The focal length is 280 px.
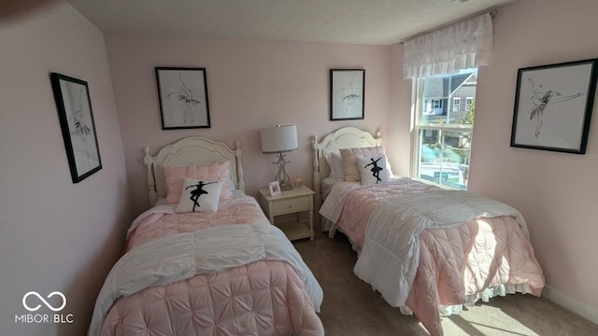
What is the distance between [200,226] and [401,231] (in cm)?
151

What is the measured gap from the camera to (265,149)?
10.1 ft

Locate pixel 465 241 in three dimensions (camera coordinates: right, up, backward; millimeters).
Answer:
(1169, -514, -1961)

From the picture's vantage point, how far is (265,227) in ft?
6.72

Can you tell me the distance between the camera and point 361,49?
3533mm

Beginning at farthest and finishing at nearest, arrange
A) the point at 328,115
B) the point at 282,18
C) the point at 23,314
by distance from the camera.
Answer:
the point at 328,115 → the point at 282,18 → the point at 23,314

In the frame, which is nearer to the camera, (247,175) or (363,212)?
(363,212)

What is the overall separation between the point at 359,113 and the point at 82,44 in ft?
9.50

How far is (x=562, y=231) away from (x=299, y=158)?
2.49 meters

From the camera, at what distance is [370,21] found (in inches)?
101

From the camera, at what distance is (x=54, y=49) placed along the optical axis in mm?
1693

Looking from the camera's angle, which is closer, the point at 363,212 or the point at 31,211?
the point at 31,211

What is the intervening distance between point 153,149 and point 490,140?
3.32 meters

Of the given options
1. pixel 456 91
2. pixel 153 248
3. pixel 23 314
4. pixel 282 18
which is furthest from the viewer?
pixel 456 91

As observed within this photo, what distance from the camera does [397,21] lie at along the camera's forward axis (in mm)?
2586

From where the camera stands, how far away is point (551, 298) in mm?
2141

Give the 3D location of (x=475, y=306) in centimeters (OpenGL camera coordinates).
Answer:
(131, -103, -209)

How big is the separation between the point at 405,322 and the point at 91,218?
2312 millimetres

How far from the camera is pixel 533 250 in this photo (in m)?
2.25

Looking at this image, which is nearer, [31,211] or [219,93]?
[31,211]

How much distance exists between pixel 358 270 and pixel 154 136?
2424 mm

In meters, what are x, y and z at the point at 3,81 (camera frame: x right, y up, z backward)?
(-1.29, 0.38, -1.22)

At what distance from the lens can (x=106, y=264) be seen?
2193 millimetres
